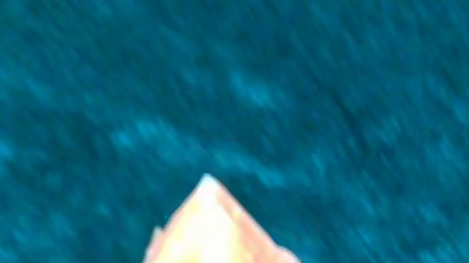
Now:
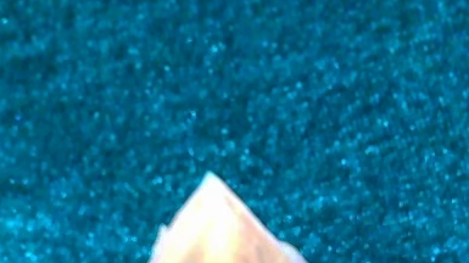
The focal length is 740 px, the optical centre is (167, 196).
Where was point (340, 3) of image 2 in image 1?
out of view
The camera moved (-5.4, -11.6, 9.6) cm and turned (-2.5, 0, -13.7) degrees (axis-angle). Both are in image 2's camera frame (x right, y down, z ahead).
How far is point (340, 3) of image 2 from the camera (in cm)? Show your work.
In image 1: out of view, so can't triangulate
Depth by eye ≈ 11.0 cm
